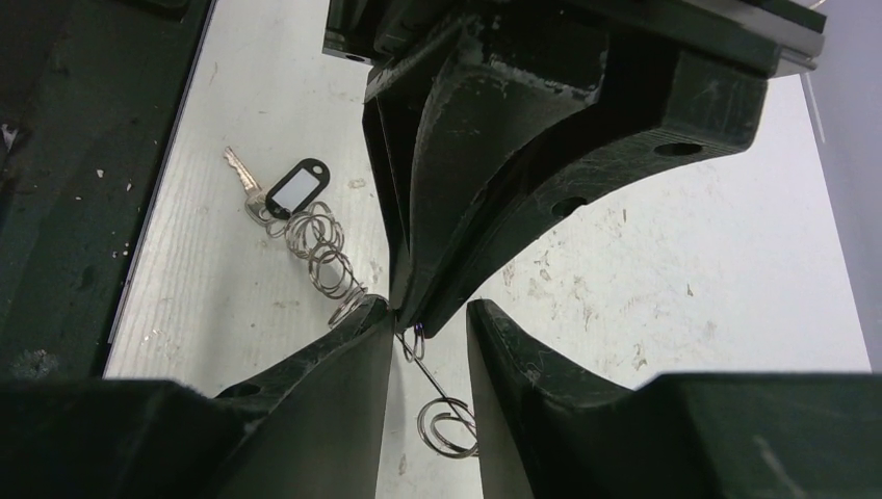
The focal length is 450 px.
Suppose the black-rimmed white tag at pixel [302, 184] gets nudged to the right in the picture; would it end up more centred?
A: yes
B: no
A
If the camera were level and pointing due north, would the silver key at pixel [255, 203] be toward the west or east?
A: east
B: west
B
